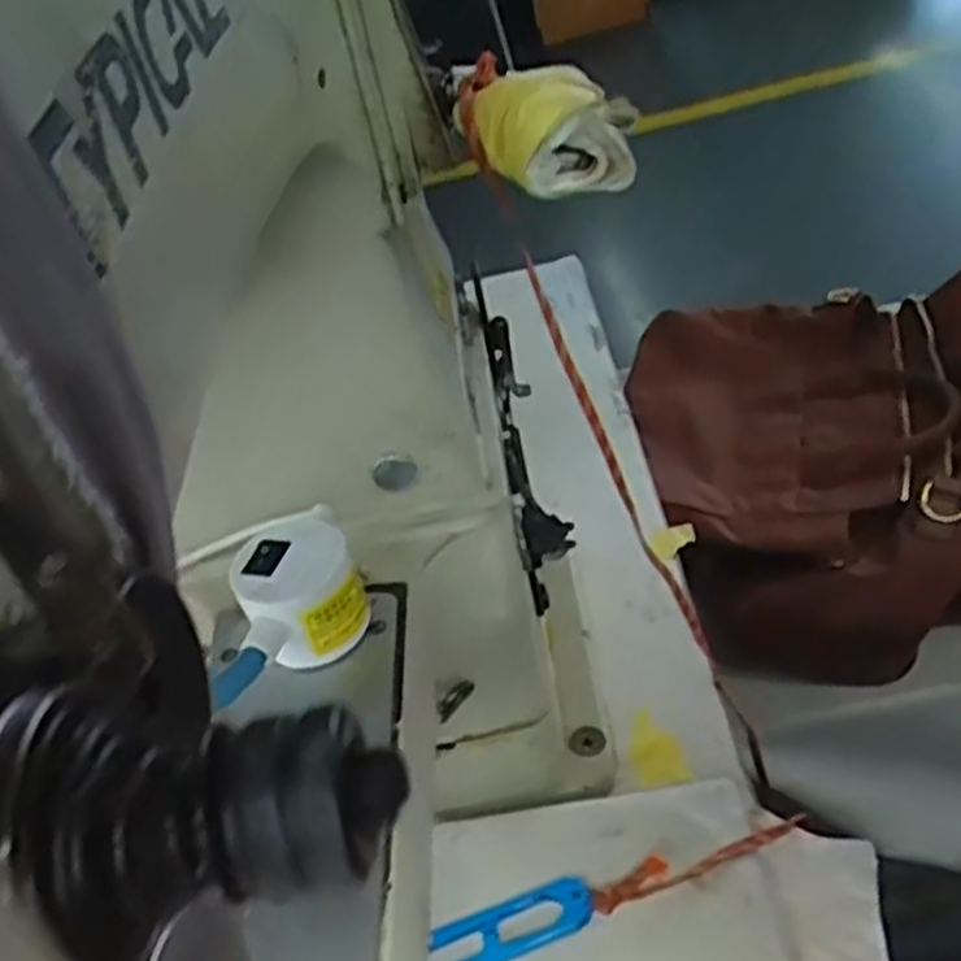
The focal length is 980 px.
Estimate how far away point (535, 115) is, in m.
0.27
